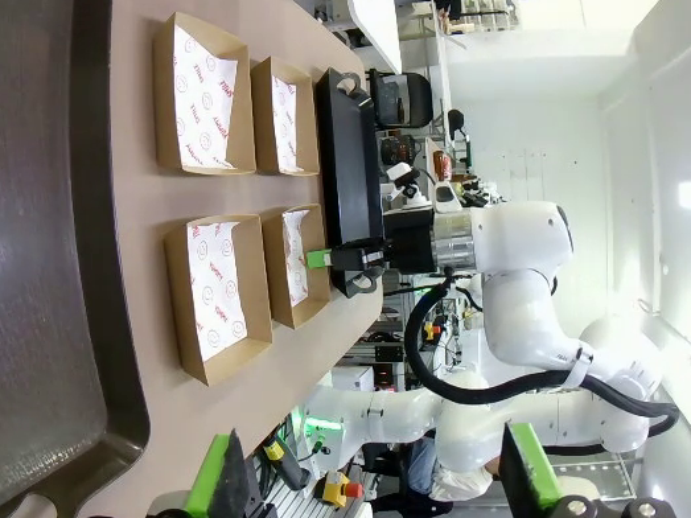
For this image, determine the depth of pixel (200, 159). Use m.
0.448 m.
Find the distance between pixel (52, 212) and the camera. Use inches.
10.9 in.
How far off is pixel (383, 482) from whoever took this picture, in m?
3.574 m.
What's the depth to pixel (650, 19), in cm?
300.9 cm.
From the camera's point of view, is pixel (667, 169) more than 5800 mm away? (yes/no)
No.
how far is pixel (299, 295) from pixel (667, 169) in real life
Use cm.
366.4 cm.
